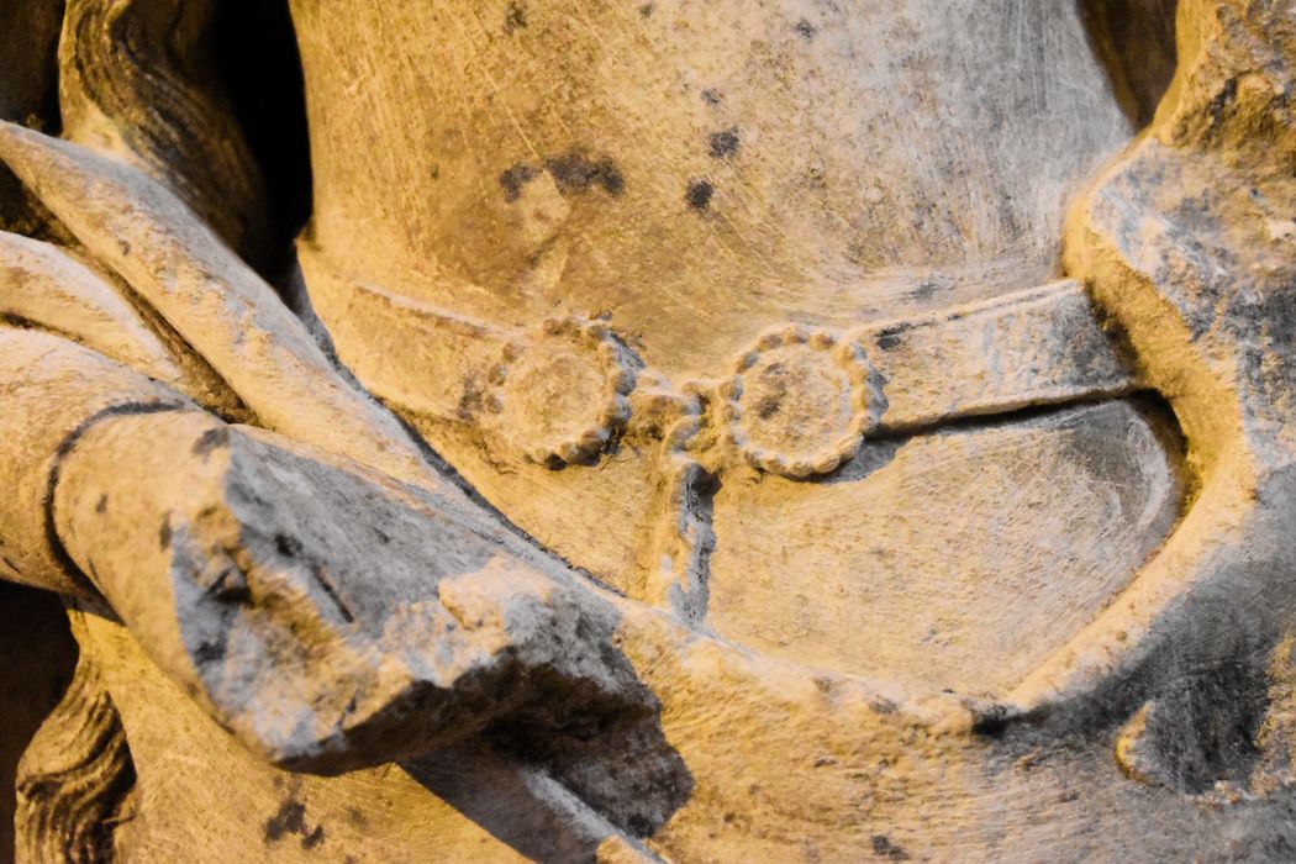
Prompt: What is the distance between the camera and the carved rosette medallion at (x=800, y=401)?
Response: About 77.6 centimetres.

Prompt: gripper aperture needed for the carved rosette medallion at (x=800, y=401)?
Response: Maybe 6.2 centimetres.

